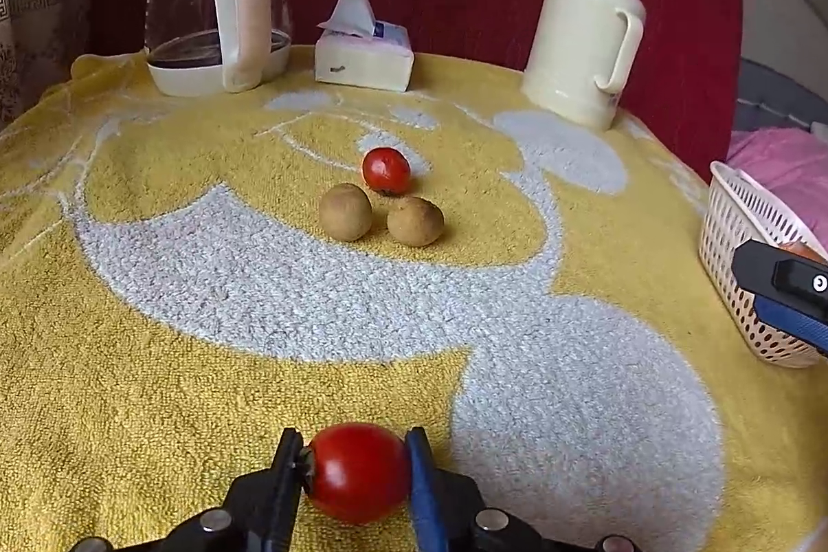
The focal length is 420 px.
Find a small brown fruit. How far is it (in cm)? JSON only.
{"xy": [343, 205], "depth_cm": 19.4}
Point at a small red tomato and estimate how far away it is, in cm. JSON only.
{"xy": [363, 466], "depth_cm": 10.6}
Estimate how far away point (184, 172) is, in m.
0.237
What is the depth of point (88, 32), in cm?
64.8
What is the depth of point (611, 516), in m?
0.124
